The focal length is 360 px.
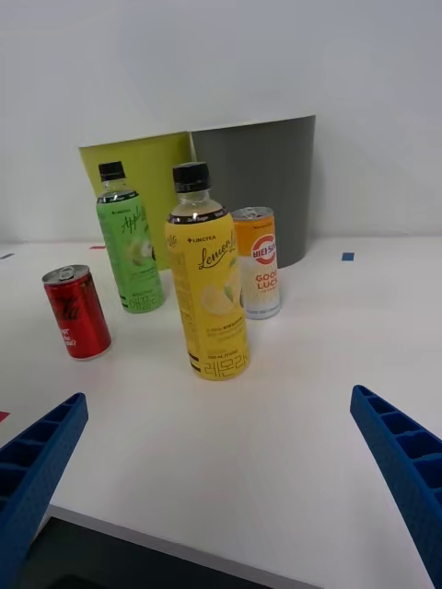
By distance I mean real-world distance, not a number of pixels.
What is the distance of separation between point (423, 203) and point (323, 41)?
31.9 centimetres

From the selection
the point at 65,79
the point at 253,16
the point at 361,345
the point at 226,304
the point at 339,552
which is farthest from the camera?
the point at 65,79

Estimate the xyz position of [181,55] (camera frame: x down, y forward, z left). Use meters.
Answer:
(-0.430, 0.641, 0.068)

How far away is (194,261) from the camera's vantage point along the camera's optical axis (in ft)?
1.01

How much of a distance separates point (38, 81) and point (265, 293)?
69.4 cm

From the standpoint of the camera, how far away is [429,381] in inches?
12.97

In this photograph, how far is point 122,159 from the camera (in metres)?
0.56

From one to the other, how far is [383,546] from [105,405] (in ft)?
0.85

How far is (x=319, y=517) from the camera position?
0.23m

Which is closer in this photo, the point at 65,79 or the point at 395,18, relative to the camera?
the point at 395,18

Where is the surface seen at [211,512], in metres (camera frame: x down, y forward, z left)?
(0.149, 0.246, 0.006)

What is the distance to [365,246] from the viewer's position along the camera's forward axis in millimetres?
650

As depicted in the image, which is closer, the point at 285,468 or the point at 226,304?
the point at 285,468

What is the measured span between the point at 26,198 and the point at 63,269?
62.1 centimetres

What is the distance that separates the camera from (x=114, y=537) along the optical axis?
0.25 meters

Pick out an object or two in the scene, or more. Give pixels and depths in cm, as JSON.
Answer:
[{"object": "gray bin", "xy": [262, 179], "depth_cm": 53.2}, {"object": "stouter yellow bottle", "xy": [208, 277], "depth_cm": 31.6}, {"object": "short red can", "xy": [77, 310], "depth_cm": 40.4}, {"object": "slim green bottle", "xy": [128, 239], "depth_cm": 47.6}, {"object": "light green bin", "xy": [143, 176], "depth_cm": 58.2}]

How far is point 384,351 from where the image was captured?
1.238ft

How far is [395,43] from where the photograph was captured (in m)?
0.54
